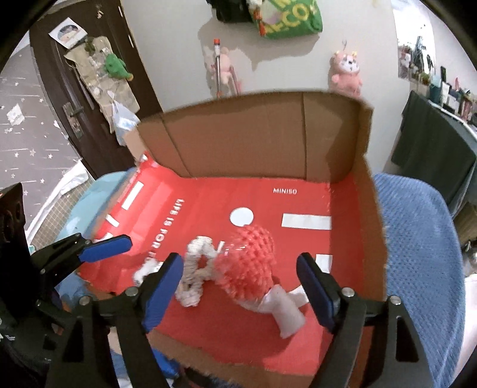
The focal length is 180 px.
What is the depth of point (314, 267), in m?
0.089
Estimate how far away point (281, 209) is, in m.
0.244
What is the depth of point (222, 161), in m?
0.285
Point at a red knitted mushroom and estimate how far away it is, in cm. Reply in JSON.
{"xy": [246, 263], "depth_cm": 15.0}
